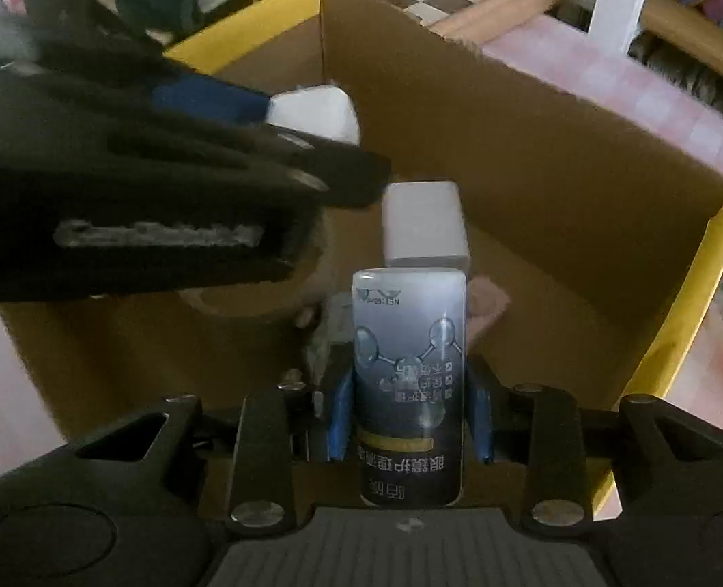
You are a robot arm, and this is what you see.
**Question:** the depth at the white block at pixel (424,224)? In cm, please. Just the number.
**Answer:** 26.0

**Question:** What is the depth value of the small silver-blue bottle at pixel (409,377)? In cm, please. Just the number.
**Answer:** 11.4

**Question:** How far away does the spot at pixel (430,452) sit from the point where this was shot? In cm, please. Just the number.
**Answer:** 11.4

